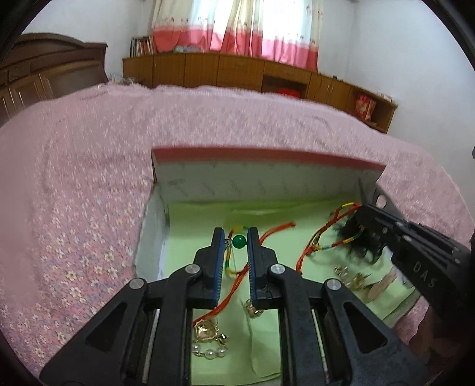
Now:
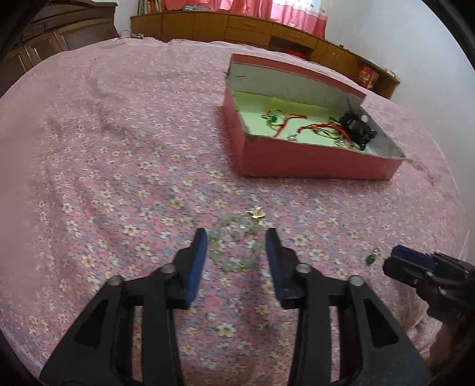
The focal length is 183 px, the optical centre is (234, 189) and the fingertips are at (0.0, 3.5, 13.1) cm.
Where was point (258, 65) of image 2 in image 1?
[204, 159]
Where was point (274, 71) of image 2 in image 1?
[234, 164]
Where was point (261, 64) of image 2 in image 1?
[210, 157]
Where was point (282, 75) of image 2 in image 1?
[250, 169]
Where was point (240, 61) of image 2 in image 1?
[172, 158]
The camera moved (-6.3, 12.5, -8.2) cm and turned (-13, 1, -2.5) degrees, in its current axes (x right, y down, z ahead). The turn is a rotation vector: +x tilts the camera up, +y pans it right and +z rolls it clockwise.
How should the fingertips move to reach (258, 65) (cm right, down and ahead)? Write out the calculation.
Match in image 1: (204, 159)
Lens distortion: too large to triangulate
Depth by eye: about 22.3 cm
Right of the camera: about 3.5 cm
Down from the camera: about -18.4 cm
Offset = (right, down, depth) - fingertips = (3.5, -18.4, 22.3) - (0.0, 3.5, 13.1) = (3.5, -21.9, 9.2) cm
Between the fingers? no
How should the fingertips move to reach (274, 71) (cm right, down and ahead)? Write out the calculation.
Match in image 1: (234, 164)
Lens distortion: too large to triangulate
Depth by eye: about 23.3 cm
Right of the camera: about 6.1 cm
Down from the camera: about -18.2 cm
Offset = (right, down, depth) - fingertips = (6.1, -18.2, 23.3) - (0.0, 3.5, 13.1) = (6.1, -21.7, 10.2) cm
Between the fingers? no
